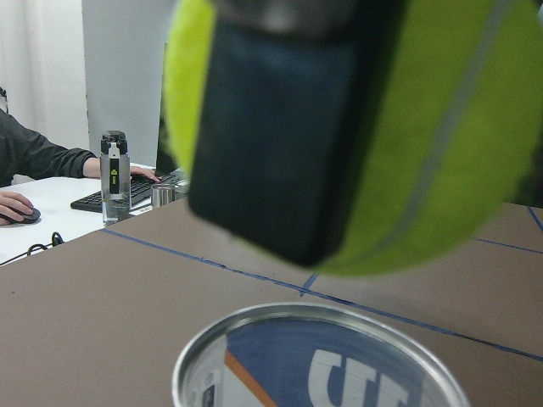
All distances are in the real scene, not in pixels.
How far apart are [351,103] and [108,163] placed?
0.914 m

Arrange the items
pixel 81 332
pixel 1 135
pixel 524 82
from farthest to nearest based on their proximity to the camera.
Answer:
pixel 1 135 > pixel 81 332 > pixel 524 82

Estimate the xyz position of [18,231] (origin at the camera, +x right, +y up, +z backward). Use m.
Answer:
(-0.604, -0.062, -0.938)

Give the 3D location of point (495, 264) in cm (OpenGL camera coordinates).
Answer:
(40.8, -10.8, -71.7)

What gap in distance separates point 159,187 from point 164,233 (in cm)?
26.0

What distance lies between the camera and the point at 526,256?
76.5cm

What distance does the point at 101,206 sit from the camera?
3.630ft

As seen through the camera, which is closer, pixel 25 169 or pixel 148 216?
pixel 148 216

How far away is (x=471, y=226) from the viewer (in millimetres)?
181

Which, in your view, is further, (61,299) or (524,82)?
(61,299)

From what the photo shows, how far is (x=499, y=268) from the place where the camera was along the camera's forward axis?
702mm

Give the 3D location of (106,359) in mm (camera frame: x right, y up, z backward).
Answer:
(-170, -159, -405)

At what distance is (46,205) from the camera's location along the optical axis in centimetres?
112.5

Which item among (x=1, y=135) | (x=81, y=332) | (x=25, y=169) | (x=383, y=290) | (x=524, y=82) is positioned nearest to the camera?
(x=524, y=82)

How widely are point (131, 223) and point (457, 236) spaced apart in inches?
26.91

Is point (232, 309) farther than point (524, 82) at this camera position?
Yes

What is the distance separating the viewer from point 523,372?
43.5 cm

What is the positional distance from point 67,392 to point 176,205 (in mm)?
562

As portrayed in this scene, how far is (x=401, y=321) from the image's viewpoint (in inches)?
20.24

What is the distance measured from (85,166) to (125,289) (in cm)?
103.2

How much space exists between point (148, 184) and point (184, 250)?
71.8cm

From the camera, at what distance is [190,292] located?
54.5cm

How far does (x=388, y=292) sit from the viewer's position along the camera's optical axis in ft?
1.931
